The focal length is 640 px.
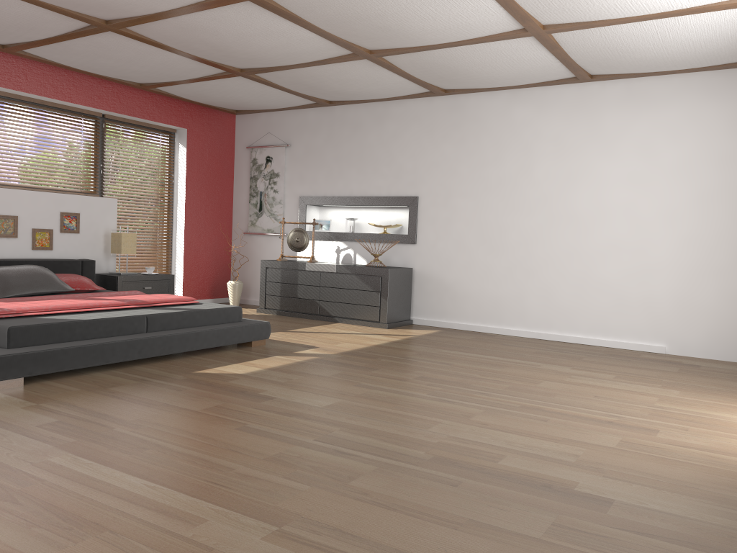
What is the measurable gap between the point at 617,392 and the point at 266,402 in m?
2.16

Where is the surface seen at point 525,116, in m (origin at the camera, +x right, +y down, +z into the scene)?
(1.52, -1.55, 6.18)

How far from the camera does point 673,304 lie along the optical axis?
18.1ft

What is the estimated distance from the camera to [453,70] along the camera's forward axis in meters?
5.34

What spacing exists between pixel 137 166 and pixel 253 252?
1.71 metres

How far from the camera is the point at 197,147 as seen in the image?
7689mm

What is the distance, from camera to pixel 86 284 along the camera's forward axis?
18.4 feet

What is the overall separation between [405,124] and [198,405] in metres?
4.50

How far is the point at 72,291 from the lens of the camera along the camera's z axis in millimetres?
5519

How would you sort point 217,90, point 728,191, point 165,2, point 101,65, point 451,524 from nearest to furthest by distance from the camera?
point 451,524 → point 165,2 → point 728,191 → point 101,65 → point 217,90

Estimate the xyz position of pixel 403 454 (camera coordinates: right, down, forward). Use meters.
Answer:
(0.14, 0.73, 2.61)

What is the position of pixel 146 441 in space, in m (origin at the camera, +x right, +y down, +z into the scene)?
(-0.92, 0.68, 2.63)

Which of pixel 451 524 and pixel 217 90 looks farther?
pixel 217 90

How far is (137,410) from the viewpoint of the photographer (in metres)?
3.08

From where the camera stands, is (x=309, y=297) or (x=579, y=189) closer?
(x=579, y=189)

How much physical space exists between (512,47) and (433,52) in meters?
0.61

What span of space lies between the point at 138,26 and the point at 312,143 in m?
3.03

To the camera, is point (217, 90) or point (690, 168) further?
point (217, 90)

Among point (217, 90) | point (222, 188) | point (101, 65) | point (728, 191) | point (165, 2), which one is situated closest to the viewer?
point (165, 2)

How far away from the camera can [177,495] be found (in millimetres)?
2106

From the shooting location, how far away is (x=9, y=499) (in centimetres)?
202

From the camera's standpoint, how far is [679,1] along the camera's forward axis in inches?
148

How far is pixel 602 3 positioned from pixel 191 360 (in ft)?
11.3
